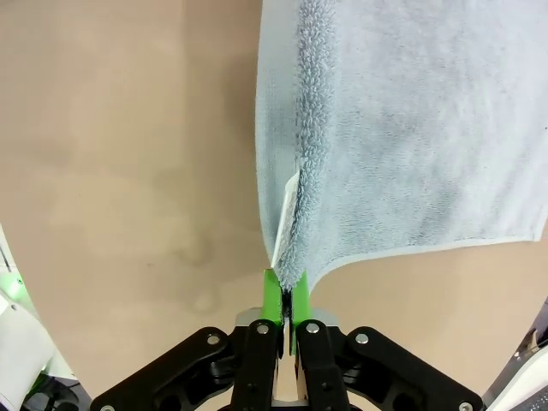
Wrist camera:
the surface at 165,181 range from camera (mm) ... 174
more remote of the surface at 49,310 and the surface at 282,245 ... surface at 49,310
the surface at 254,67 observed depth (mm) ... 155
